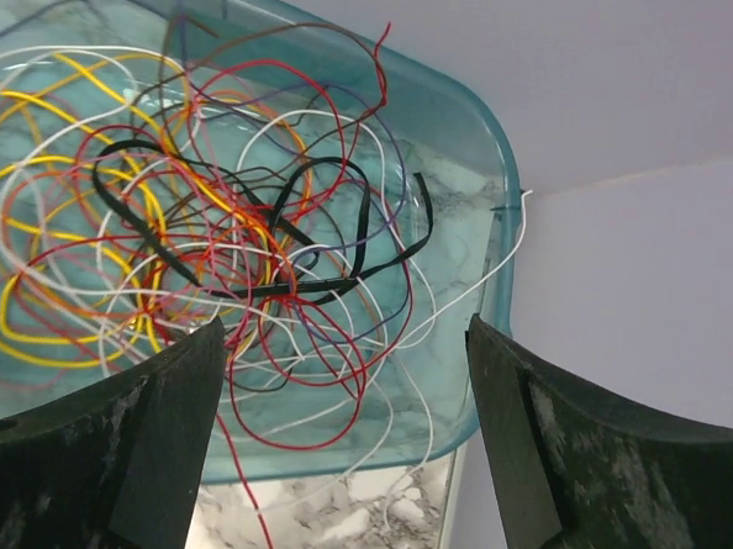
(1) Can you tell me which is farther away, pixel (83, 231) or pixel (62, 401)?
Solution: pixel (83, 231)
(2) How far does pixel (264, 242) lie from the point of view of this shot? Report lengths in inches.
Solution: 12.8 in
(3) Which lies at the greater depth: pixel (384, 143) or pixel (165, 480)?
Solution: pixel (384, 143)
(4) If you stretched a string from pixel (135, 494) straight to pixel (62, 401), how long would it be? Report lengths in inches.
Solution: 0.9 in
